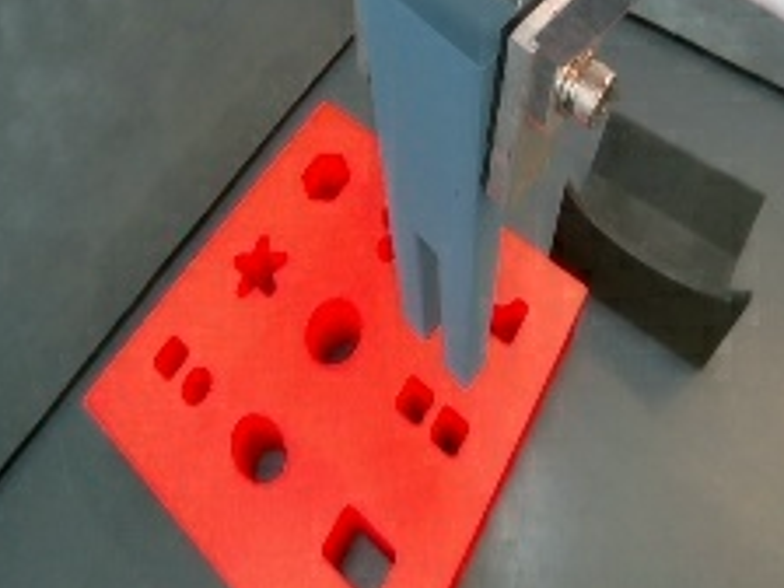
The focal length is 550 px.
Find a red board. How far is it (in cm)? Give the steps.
Location: (278, 400)
Opposite edges: (179, 278), (487, 509)
Span in the image = sqrt((487 - 179)**2 + (509 - 278)**2) = 385 px
Physical span ~ 22.7 cm
Distance from the camera = focal length * physical span / span in the image = 550 * 22.7 / 385 = 32.4 cm
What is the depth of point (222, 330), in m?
0.350
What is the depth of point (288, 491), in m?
0.305
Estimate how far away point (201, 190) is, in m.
0.444
